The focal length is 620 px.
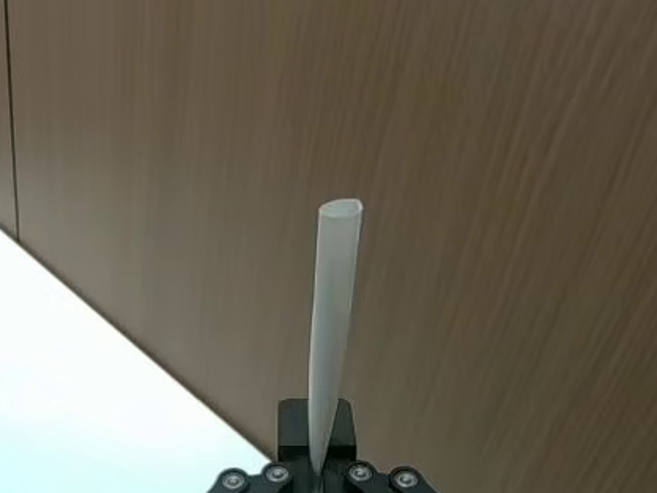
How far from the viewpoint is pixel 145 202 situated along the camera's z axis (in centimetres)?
49.5

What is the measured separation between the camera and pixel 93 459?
430 millimetres

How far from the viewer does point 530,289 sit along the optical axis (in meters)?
0.307

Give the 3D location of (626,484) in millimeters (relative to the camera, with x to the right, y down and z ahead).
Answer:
(141, 113, 300)

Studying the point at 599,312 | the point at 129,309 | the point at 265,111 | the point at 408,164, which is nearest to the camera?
the point at 599,312

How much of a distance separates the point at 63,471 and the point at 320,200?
0.862ft

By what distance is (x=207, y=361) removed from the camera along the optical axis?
19.52 inches

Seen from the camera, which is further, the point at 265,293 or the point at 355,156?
the point at 265,293

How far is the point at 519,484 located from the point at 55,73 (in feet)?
1.597

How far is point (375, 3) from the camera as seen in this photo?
322 mm

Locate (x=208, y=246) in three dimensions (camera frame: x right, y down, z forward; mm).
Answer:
(-90, 0, 458)

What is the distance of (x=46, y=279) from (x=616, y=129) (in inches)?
21.56

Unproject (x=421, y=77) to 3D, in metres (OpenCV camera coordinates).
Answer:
(0.045, -0.083, 0.316)

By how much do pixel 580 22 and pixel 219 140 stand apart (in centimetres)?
23.6

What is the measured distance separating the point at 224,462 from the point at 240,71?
11.05 inches

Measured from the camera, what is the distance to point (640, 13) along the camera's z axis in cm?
25.2

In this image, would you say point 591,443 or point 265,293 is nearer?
point 591,443

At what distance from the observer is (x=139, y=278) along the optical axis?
1.740ft

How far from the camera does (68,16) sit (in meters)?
0.499

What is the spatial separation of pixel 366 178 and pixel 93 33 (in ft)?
0.912

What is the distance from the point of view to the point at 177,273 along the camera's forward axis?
49.2cm

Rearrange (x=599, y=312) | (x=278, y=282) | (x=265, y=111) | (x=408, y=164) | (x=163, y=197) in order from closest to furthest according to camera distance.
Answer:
(x=599, y=312)
(x=408, y=164)
(x=265, y=111)
(x=278, y=282)
(x=163, y=197)

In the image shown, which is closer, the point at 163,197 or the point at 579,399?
the point at 579,399
